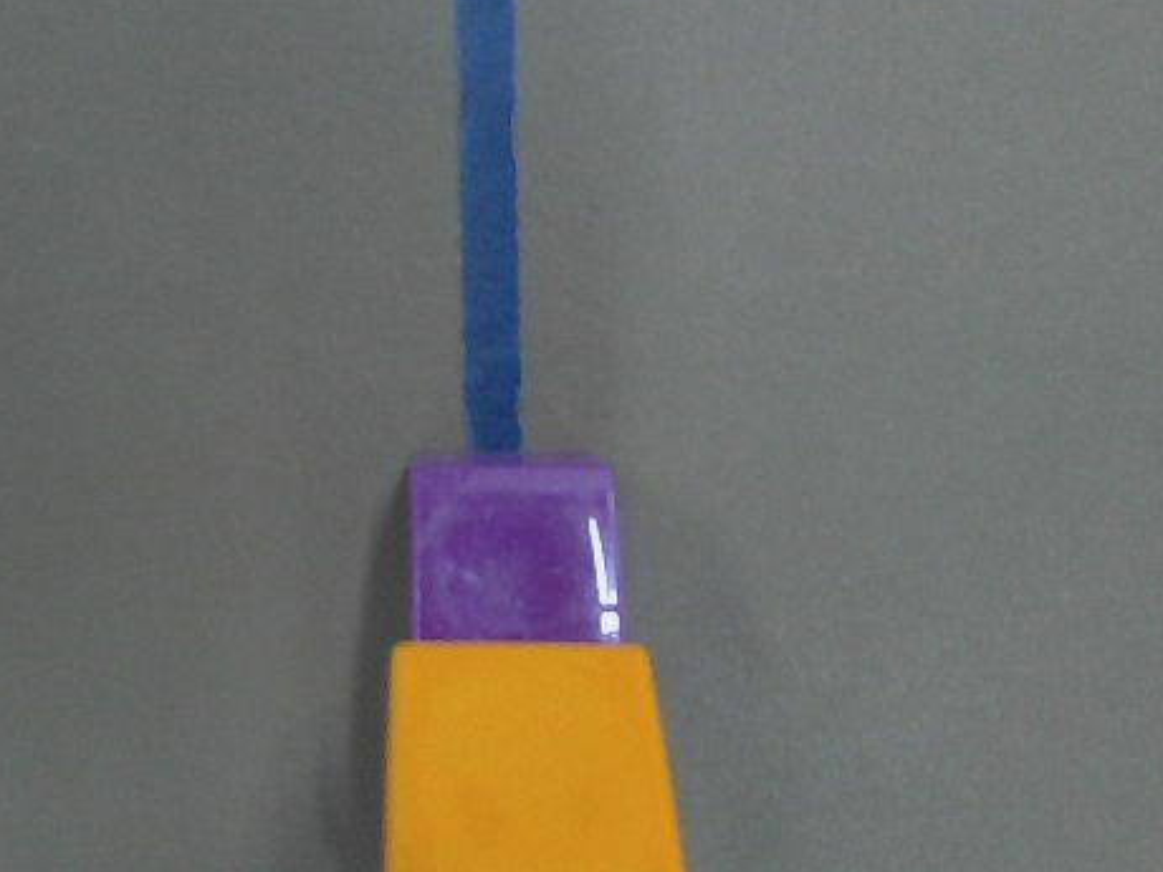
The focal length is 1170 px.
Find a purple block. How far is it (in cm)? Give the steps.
Location: (514, 537)
Opposite edges: (413, 549), (615, 549)
Size in pixels = 615 - 413 = 202 px
True size ≈ 3.1 cm
Depth = focal length · true size / size in pixels = 1170 · 3.1 / 202 = 18.0 cm
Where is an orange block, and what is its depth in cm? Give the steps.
Location: (532, 807)
Opposite edges: (388, 791), (671, 791)
Size in pixels = 671 - 388 = 283 px
True size ≈ 3.3 cm
Depth = focal length · true size / size in pixels = 1170 · 3.3 / 283 = 13.6 cm
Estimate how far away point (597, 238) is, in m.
0.20
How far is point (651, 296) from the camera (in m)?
0.20
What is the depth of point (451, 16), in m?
0.20
